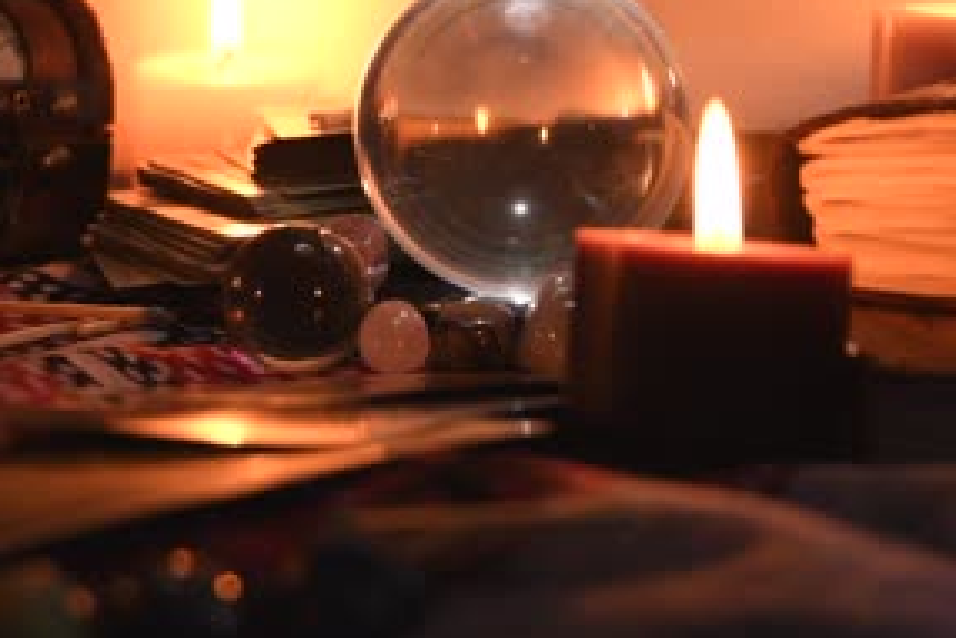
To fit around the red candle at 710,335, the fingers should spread 7.2 centimetres.
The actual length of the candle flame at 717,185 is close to 3.7 centimetres.
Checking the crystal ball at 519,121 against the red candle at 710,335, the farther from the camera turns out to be the crystal ball.
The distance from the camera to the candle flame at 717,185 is 82.3 centimetres.
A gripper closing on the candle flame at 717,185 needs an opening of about 1.1 centimetres.
